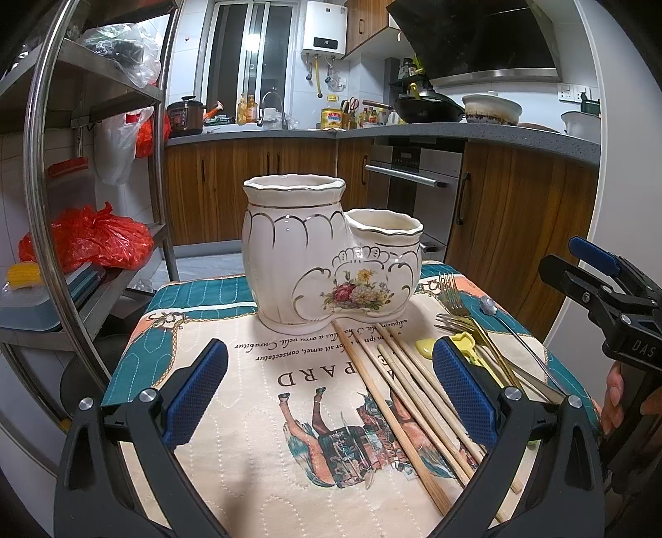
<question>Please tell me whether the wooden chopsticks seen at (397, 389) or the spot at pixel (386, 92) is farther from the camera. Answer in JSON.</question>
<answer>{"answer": "spot at pixel (386, 92)"}</answer>
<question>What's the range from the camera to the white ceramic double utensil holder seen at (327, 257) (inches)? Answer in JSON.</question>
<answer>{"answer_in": 7.7}</answer>
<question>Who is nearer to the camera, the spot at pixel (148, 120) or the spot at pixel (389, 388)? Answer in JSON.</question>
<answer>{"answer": "spot at pixel (389, 388)"}</answer>
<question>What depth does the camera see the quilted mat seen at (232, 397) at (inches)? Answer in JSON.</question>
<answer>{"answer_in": 6.3}</answer>
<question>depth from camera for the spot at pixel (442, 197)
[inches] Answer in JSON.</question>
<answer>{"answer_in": 27.5}</answer>
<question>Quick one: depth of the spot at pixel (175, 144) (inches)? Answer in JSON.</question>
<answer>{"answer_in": 45.7}</answer>
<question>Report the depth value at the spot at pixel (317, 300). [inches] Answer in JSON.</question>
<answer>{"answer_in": 8.3}</answer>
